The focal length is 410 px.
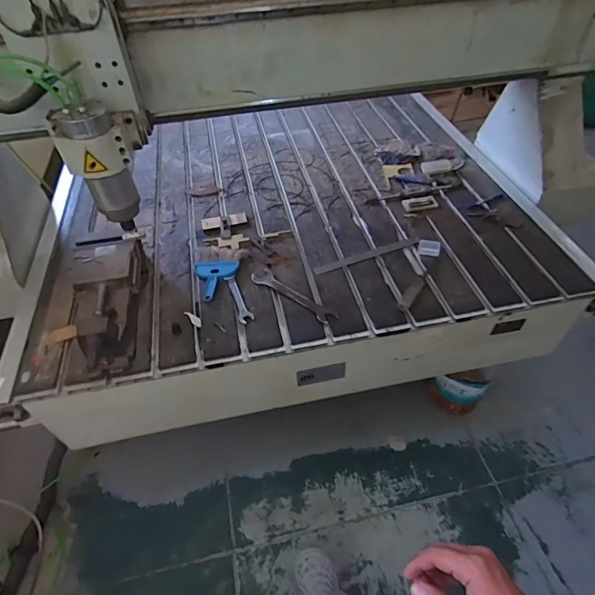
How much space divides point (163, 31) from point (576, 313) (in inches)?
48.15

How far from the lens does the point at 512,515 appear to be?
1.370m

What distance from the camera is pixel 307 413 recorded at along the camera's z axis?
161.6 cm

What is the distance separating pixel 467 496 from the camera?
1.402 meters

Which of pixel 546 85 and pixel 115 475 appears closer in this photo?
pixel 546 85

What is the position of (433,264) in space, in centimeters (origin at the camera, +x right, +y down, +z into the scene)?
(36.5, -8.9, 110.5)

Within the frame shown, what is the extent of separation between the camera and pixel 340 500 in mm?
1422

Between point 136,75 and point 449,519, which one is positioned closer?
point 136,75

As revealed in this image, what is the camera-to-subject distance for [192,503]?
1.438 meters

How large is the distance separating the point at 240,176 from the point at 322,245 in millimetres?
465

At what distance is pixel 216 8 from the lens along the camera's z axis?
2.951 feet

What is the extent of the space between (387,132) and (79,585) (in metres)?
1.886

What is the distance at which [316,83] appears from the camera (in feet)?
3.435

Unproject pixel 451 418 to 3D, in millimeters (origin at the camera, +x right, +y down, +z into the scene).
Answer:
(595, 466, 1592)

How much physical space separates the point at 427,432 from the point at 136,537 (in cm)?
108.6

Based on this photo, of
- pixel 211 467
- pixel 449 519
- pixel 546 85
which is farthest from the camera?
pixel 211 467

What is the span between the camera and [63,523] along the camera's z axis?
4.569 feet

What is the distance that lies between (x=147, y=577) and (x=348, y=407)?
34.26 inches

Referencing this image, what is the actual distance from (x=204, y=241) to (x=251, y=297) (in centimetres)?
27.9

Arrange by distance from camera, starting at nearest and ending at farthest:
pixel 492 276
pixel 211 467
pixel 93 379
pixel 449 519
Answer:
1. pixel 93 379
2. pixel 492 276
3. pixel 449 519
4. pixel 211 467

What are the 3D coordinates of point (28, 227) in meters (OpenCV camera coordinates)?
(-0.811, -0.210, 1.245)

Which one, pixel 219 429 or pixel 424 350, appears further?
pixel 219 429

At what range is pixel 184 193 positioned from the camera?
4.507ft
